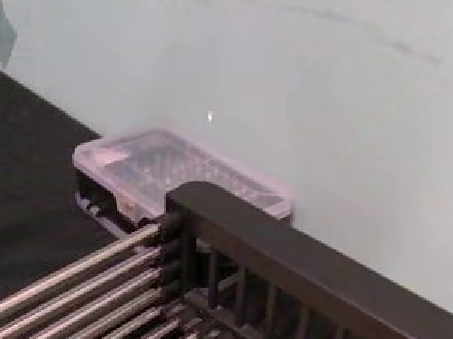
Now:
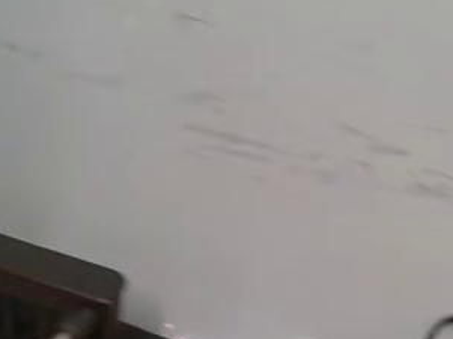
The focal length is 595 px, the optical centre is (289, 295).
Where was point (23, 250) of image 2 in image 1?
[399, 298]
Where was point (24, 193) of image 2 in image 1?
[380, 210]
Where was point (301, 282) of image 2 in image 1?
out of view
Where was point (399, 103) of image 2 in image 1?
out of view
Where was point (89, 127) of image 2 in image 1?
out of view
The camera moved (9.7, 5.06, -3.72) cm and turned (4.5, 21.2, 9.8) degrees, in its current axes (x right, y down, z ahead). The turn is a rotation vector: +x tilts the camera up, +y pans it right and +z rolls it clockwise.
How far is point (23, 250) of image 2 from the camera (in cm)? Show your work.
In image 1: (399, 298)
Lens distortion: small
With the camera's turn undone = (399, 298) rotated by (-4.5, -21.2, -9.8) degrees = (180, 345)
Parallax in x = 180 − 23 = 157 px
Pixels from centre = 180 − 289 = -109 px
Depth = (focal length × move right − pixels from centre × move ahead) ÷ parallax = (595 × 9.7 − (-109) × (-3.72)) ÷ 157 = (5771.5 − 405.48) ÷ 157 = 5366.02 ÷ 157 = 34.2 cm
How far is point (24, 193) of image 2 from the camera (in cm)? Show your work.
In image 1: (380, 210)
Lens distortion: small
With the camera's turn undone = (380, 210) rotated by (-4.5, -21.2, -9.8) degrees = (146, 261)
Parallax in x = 146 − 24 = 122 px
Pixels from centre = 146 − 289 = -143 px
Depth = (focal length × move right − pixels from centre × move ahead) ÷ parallax = (595 × 9.7 − (-143) × (-3.72)) ÷ 122 = (5771.5 − 531.96) ÷ 122 = 5239.54 ÷ 122 = 42.9 cm
